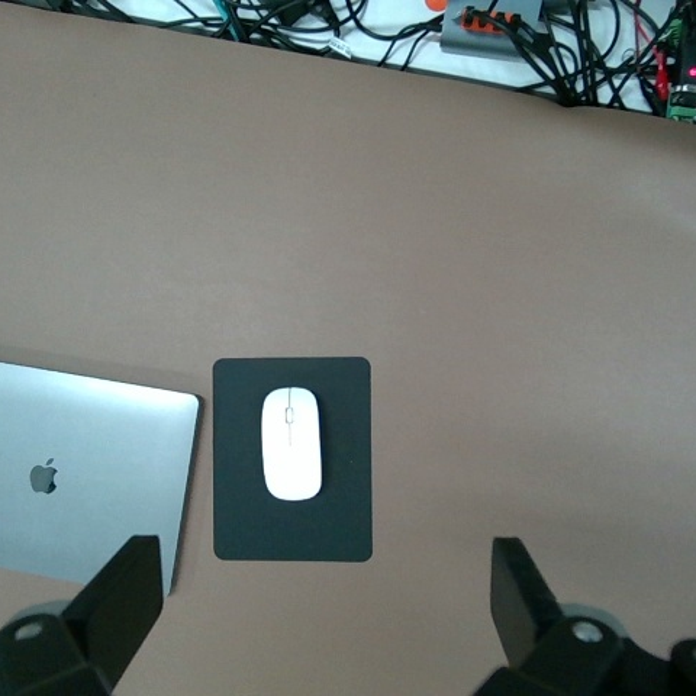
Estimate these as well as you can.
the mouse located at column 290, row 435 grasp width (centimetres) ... 5.7
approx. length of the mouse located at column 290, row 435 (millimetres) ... 114
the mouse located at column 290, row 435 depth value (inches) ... 22.1
